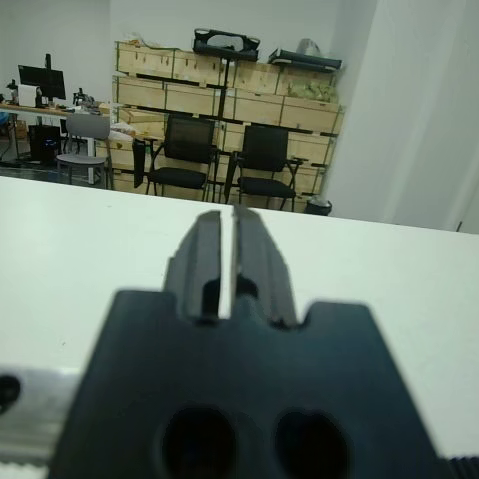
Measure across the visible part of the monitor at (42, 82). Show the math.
Real span: about 46.3 cm
Endpoints: (20, 81), (64, 84)
Span in pixels = sqrt((64 - 20)^2 + (84 - 81)^2) = 44 px
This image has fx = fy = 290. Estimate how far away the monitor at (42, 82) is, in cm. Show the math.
Depth = focal length * real span / span in pixels = 290 * 46.3 / 44 = 305.2 cm
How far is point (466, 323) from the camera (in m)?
0.336
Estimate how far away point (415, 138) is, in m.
2.595
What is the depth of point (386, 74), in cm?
247.2
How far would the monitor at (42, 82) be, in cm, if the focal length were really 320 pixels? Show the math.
Depth = focal length * real span / span in pixels = 320 * 46.3 / 44 = 336.7 cm
